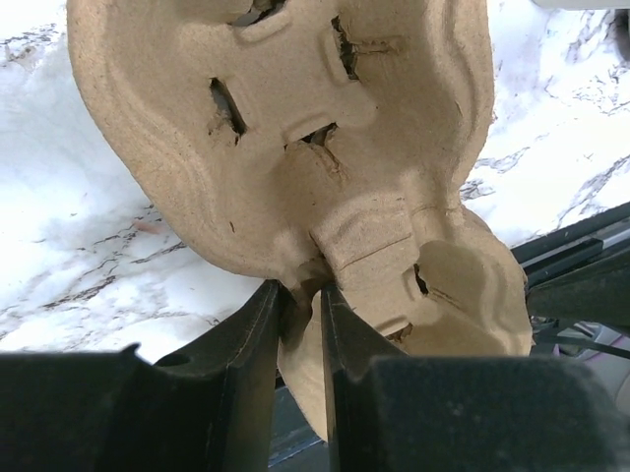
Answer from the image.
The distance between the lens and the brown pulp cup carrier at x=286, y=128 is 14.5 cm.
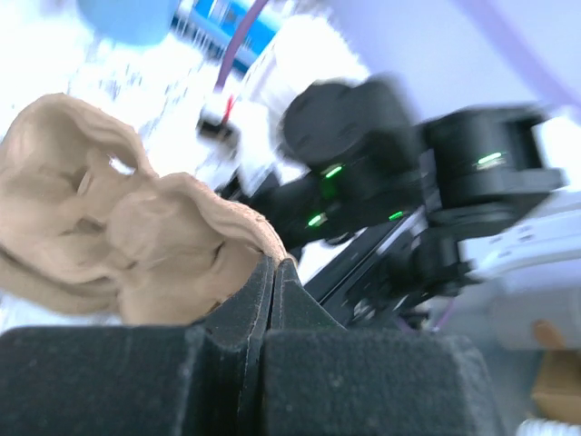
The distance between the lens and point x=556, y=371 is 65.1 cm.
